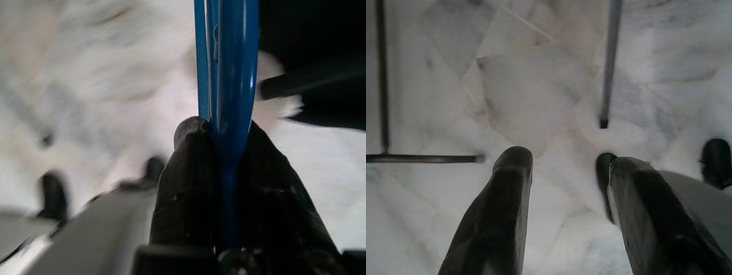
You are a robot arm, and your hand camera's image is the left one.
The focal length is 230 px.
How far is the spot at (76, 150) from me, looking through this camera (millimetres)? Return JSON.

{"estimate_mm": 611}

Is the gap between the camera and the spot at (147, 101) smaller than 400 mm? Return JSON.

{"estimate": false}

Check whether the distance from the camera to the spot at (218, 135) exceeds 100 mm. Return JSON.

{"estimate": false}

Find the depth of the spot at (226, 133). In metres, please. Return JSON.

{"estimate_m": 0.063}

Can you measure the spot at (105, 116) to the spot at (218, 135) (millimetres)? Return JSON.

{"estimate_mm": 592}

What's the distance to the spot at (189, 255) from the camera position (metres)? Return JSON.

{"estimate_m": 0.062}

